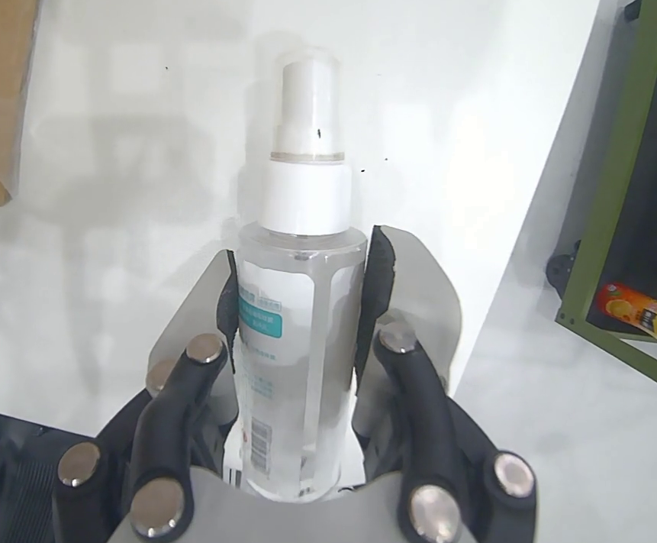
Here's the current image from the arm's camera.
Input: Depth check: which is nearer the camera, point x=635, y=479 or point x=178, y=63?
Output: Pretty sure it's point x=178, y=63.
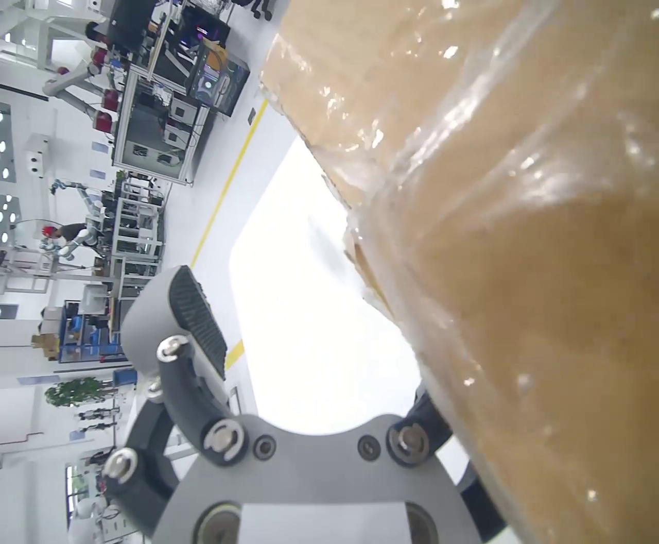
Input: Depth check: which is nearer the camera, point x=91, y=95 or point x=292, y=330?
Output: Pretty sure it's point x=292, y=330.
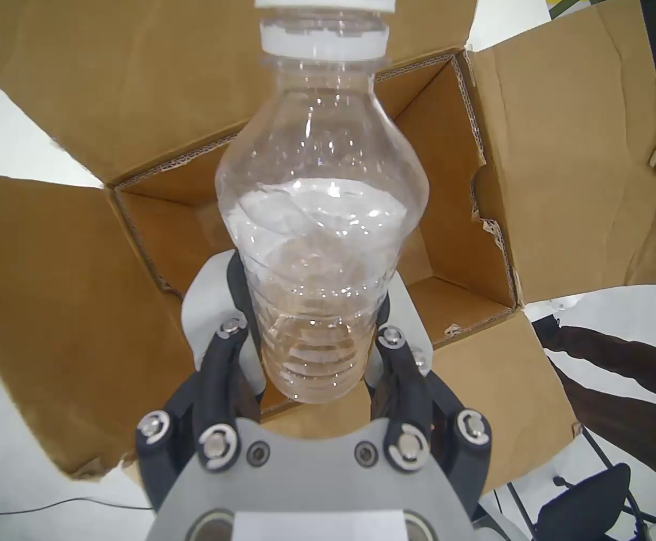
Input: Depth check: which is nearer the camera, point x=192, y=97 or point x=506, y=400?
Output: Pretty sure it's point x=192, y=97.
